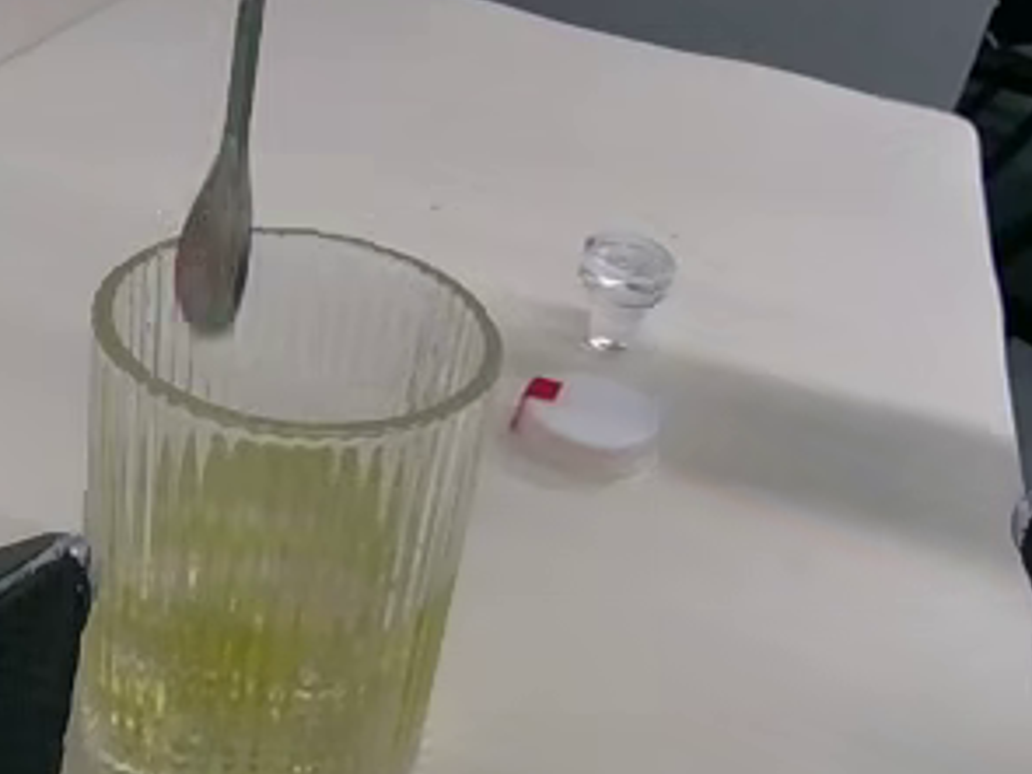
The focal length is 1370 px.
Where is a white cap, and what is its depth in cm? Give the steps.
Position in the image: (589, 425)
Opposite edges: (518, 401), (657, 448)
Apparent size = √((657 - 518)² + (448 - 401)²) = 147 px
Physical size ≈ 4.2 cm
Depth = focal length · physical size / apparent size = 1370 · 4.2 / 147 = 39.1 cm
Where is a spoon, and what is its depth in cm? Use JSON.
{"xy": [215, 239], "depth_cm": 24.8}
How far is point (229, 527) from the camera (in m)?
0.228
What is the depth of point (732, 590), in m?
0.351
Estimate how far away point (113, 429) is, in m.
0.234
